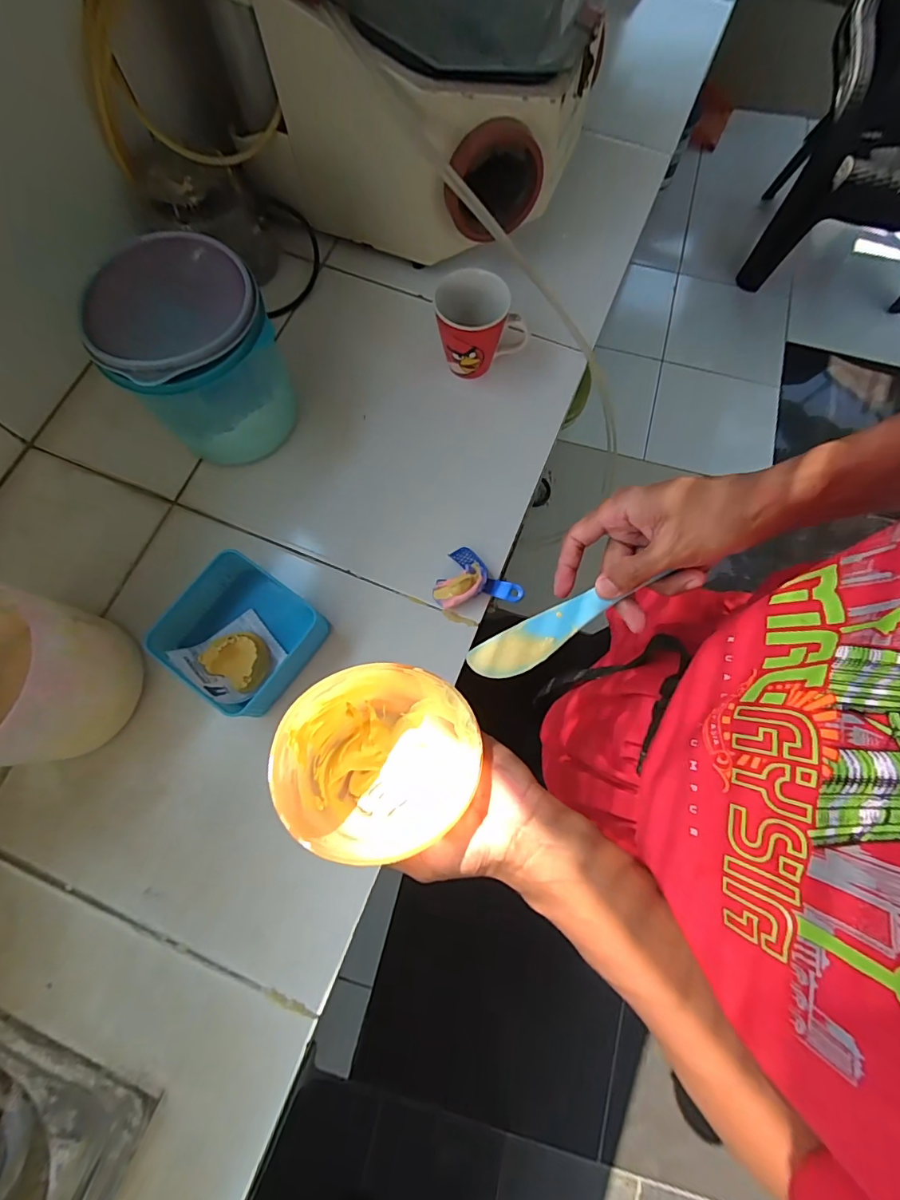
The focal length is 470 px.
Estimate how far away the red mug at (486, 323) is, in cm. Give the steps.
Endpoints: (444, 278), (487, 372)
Physical size ≈ 12.6 cm
Size in the image = sqrt((487 - 444)^2 + (372 - 278)^2) = 103 px
Distance = focal length * physical size / size in the image = 470 * 12.6 / 103 = 57.5 cm
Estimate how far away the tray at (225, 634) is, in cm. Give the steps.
Endpoints: (183, 593), (292, 682)
Physical size ≈ 15.0 cm
Size in the image = sqrt((292 - 183)^2 + (682 - 593)^2) = 141 px
Distance = focal length * physical size / size in the image = 470 * 15.0 / 141 = 50.0 cm
